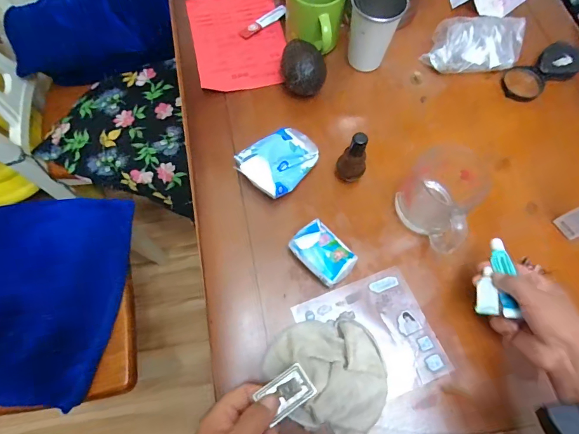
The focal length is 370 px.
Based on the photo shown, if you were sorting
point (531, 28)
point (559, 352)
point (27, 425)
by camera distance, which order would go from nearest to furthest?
point (559, 352), point (531, 28), point (27, 425)

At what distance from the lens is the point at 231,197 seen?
0.515 meters

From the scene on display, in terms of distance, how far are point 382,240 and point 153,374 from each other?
96.0 cm

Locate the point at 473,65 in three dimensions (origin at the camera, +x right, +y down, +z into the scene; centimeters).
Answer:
(29.3, -24.0, 58.5)

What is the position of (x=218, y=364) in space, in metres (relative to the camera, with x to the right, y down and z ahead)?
(-0.083, 0.174, 0.434)

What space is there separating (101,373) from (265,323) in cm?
46.9

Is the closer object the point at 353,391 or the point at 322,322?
the point at 353,391

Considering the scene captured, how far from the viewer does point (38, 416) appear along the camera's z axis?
1.032 m

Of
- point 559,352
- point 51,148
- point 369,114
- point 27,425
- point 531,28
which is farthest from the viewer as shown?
point 27,425

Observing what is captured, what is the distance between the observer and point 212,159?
532mm

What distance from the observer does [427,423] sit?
41.3 centimetres

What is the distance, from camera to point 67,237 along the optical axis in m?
0.761

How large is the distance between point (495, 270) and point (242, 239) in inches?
12.26

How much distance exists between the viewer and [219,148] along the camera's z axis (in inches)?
21.27

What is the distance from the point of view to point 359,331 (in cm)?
43.1

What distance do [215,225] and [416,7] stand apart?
496 mm

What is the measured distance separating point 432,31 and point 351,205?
0.364m

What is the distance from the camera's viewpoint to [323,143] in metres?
0.547

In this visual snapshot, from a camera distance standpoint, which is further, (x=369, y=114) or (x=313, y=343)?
(x=369, y=114)

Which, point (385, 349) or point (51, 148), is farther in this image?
point (51, 148)

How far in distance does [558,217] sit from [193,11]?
64.2 centimetres

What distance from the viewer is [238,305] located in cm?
46.0

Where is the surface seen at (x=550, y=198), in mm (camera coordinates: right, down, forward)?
(369, -26, 521)
